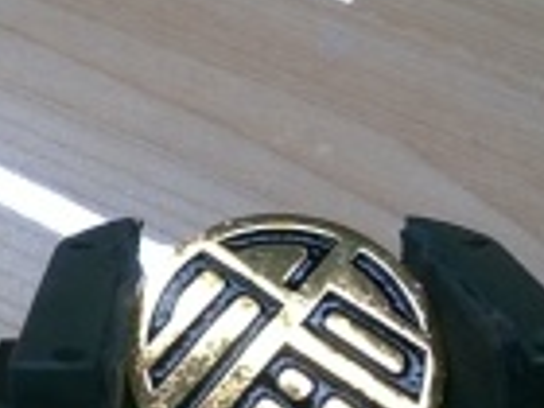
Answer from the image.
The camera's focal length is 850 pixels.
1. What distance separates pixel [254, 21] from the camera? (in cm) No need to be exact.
16 cm.
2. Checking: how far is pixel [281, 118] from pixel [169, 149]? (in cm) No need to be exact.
2 cm.
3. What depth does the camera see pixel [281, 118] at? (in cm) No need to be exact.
14 cm.
